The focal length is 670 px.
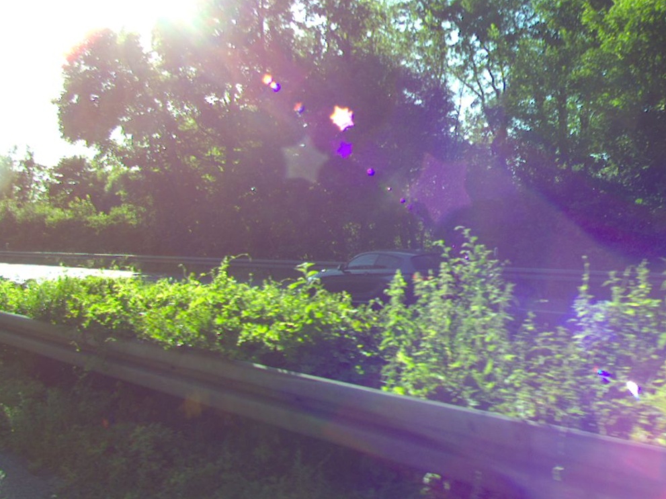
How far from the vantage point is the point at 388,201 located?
1015 inches

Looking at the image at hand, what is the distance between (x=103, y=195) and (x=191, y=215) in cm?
4427

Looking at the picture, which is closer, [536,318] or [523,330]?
[523,330]

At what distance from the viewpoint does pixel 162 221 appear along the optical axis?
1499 inches

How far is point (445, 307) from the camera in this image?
13622 mm

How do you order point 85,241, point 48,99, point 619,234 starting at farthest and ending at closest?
point 85,241 > point 48,99 > point 619,234

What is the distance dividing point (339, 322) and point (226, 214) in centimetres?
1962

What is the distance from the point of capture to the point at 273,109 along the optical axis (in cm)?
2820

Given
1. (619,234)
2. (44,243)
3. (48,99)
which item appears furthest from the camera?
(44,243)

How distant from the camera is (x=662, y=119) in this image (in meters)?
17.8

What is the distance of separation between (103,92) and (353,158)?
49.8 ft

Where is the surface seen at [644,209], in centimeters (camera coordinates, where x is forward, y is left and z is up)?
(1723, -844, 104)

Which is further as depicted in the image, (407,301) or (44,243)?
(44,243)

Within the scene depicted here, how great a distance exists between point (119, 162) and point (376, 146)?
2308cm

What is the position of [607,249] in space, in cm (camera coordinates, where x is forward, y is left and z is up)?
(1808, -774, -2)

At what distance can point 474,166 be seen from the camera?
22.2 metres

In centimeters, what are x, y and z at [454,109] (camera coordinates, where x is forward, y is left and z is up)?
(2387, -443, 494)

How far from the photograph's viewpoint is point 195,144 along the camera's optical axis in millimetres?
41592

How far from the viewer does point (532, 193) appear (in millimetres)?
19776

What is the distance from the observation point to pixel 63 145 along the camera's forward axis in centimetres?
3859

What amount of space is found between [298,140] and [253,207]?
20.8ft

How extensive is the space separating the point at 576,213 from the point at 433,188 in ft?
20.5
